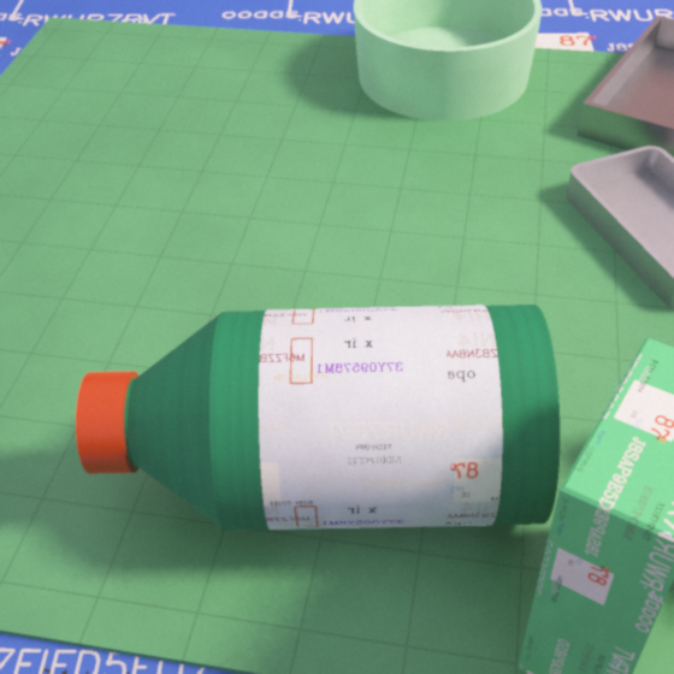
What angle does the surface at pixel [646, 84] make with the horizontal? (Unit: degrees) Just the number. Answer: 0
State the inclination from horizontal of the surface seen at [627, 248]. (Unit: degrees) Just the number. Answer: 90
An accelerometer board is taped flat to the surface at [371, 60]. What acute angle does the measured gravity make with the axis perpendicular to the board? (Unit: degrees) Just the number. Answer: 86
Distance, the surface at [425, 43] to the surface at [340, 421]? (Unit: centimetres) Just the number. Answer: 30.2
